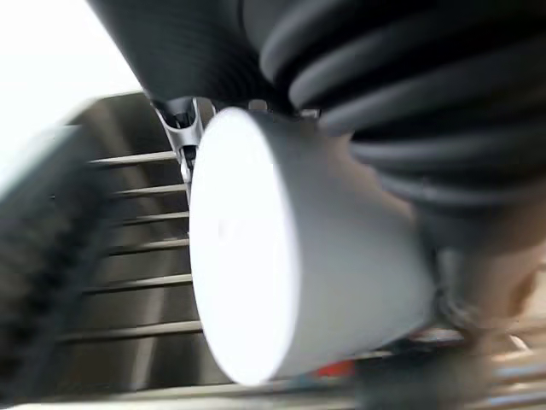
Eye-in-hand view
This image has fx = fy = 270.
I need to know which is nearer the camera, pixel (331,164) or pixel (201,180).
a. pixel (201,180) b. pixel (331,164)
b
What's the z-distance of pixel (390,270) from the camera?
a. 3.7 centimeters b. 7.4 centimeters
b
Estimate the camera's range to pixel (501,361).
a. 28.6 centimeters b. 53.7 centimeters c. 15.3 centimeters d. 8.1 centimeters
d
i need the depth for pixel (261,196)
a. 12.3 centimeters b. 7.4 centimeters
b
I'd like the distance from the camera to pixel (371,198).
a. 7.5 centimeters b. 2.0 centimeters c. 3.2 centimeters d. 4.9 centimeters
a
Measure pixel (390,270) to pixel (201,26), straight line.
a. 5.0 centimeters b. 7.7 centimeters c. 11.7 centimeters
b
